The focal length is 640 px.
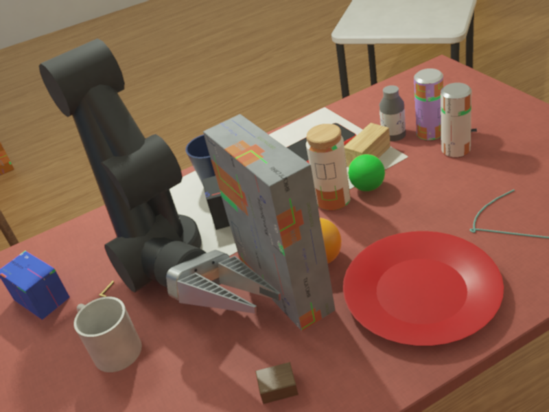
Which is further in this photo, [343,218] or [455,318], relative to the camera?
[343,218]

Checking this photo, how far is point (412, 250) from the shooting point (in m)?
1.02

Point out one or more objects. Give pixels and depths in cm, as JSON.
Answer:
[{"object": "block", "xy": [368, 143], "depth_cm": 120.8}, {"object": "ball", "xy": [366, 172], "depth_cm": 112.5}, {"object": "box", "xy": [33, 284], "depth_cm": 102.3}, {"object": "jar", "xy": [328, 166], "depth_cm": 107.7}]

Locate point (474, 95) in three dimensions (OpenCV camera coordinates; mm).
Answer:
(426, -234, 1360)

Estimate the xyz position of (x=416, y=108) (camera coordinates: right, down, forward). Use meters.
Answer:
(0.274, -0.187, 1.231)

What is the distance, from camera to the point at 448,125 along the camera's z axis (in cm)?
116.2

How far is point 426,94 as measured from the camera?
119.3 cm

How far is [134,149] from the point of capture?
100.3cm

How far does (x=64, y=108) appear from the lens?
100.9 centimetres

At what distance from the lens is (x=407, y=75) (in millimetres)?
1476

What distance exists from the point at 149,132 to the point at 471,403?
5.925 ft

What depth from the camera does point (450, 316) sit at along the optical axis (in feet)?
2.99

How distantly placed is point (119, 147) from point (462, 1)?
1590 mm

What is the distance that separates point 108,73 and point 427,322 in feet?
2.01

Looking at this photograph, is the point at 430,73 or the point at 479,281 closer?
the point at 479,281

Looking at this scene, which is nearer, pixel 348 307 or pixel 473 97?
pixel 348 307

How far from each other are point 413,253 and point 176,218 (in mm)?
397

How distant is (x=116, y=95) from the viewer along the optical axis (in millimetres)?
1019
